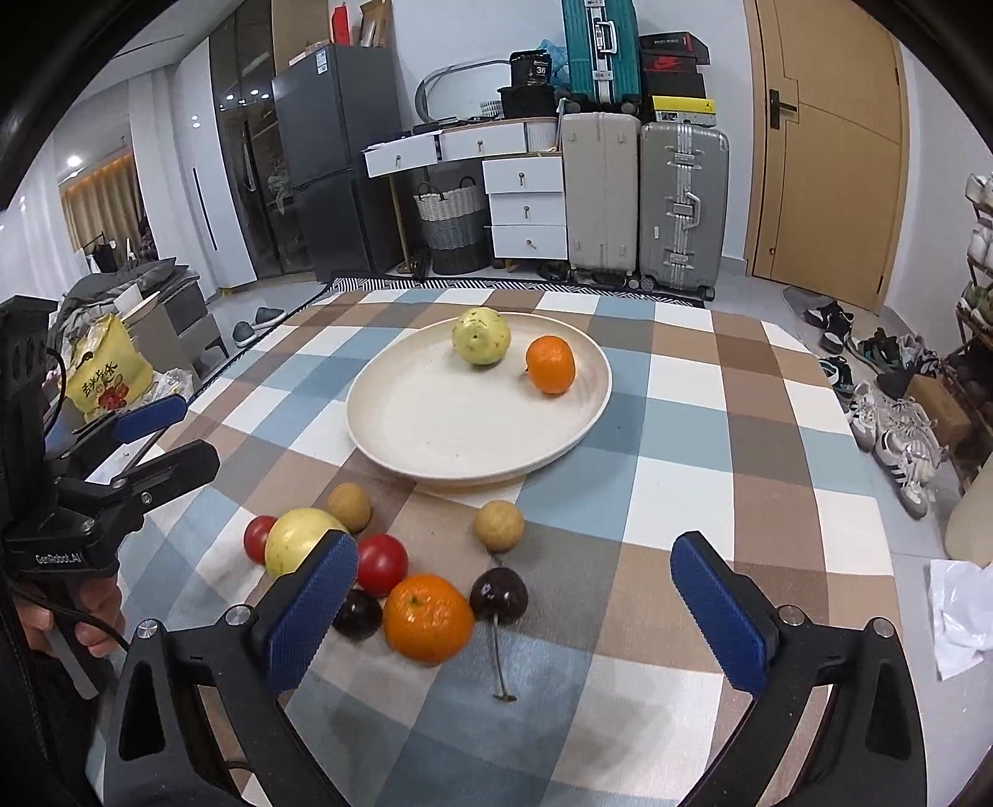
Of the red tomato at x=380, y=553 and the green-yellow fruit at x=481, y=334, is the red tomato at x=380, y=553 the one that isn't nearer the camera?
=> no
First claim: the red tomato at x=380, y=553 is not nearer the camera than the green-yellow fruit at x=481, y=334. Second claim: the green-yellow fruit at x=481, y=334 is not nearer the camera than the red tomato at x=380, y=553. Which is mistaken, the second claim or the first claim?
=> the first claim
